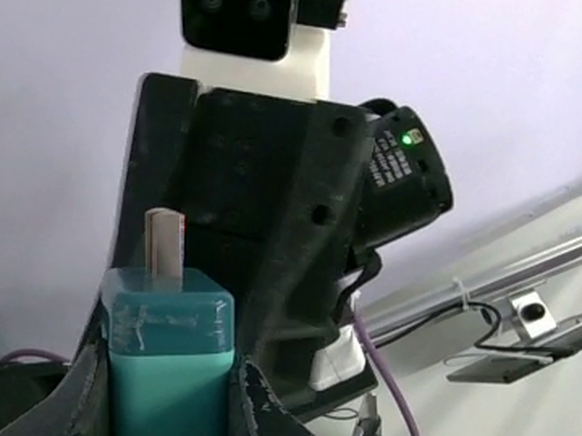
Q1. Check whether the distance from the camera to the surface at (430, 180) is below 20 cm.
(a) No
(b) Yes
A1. (a)

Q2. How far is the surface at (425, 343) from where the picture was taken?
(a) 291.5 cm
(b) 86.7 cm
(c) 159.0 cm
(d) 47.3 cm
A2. (b)

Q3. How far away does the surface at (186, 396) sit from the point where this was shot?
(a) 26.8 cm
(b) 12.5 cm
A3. (b)

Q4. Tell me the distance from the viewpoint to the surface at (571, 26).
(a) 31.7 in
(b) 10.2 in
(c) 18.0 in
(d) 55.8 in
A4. (a)

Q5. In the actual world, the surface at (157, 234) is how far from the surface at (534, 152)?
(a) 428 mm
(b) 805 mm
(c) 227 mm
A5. (b)

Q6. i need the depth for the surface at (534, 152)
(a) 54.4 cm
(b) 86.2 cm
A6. (b)

